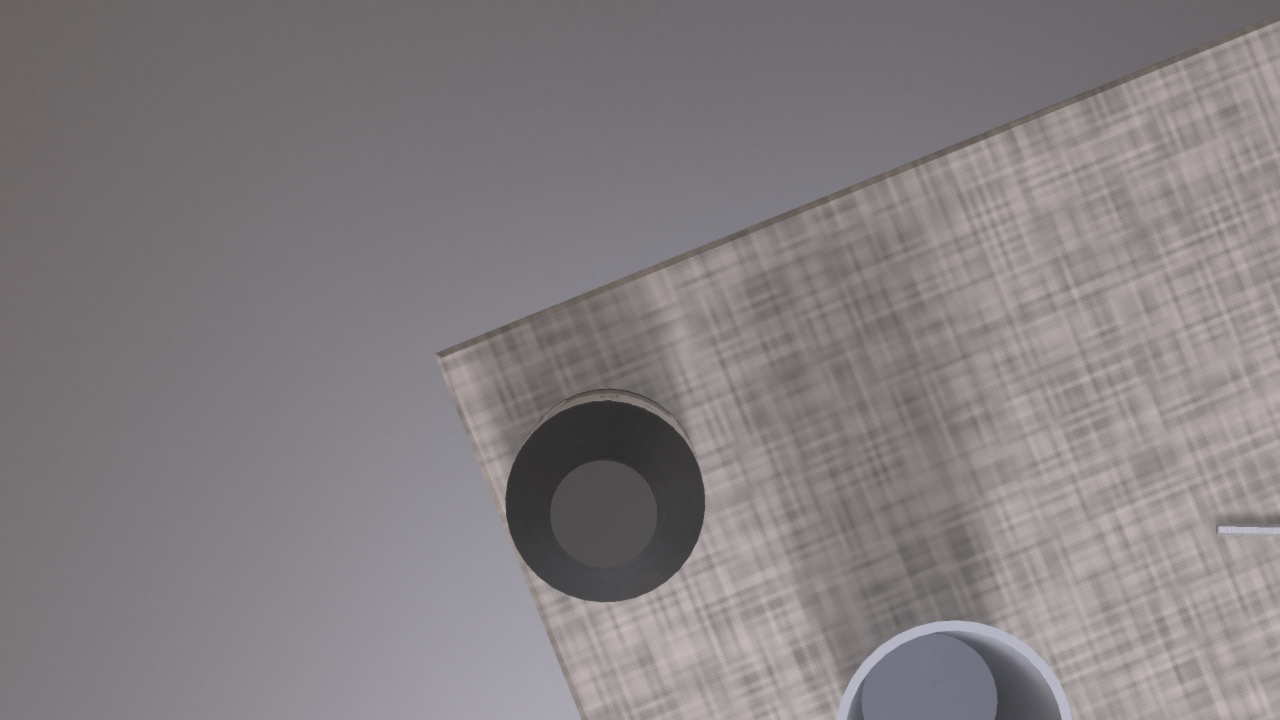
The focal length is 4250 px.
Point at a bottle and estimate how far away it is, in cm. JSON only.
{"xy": [606, 496], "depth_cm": 118.8}
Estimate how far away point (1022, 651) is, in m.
1.251
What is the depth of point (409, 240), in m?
2.064
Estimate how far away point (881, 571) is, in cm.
136.1
